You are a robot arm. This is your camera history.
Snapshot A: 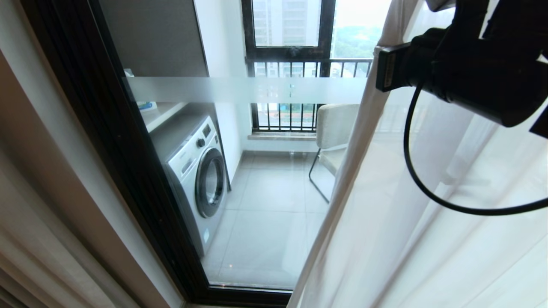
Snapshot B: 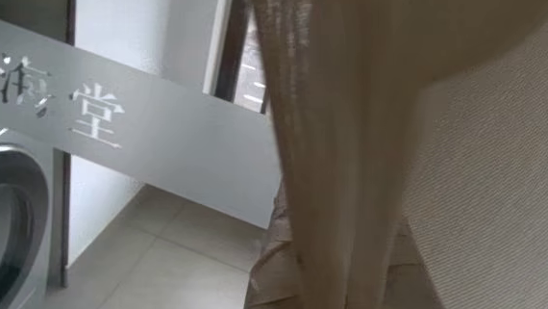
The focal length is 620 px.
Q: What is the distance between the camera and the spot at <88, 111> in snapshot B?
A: approx. 0.37 m
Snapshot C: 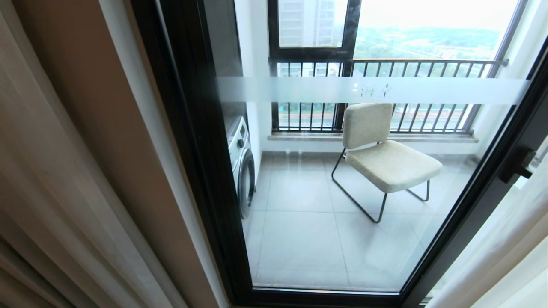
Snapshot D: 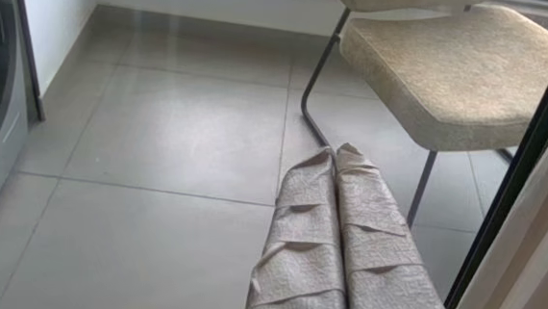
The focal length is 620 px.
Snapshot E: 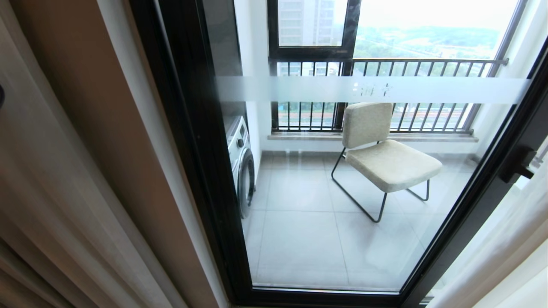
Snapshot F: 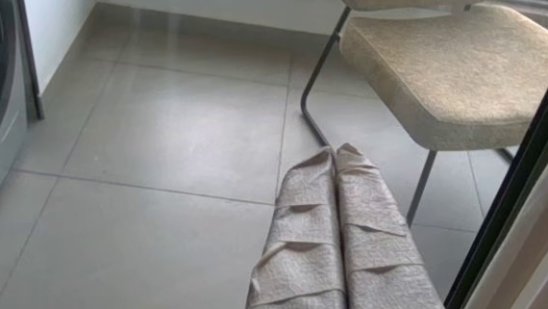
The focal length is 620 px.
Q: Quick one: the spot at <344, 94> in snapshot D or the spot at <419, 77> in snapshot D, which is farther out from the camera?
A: the spot at <344, 94> in snapshot D
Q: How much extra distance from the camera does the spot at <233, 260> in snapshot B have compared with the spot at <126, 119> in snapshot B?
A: approx. 1.63 m
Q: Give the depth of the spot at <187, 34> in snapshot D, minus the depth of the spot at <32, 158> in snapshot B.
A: 0.85 m
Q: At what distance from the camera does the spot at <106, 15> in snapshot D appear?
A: approx. 2.17 m
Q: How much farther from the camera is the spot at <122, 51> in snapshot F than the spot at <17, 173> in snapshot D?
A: 0.43 m
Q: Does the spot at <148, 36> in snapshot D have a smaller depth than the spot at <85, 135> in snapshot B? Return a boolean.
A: false
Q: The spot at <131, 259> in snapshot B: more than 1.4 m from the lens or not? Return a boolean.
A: true
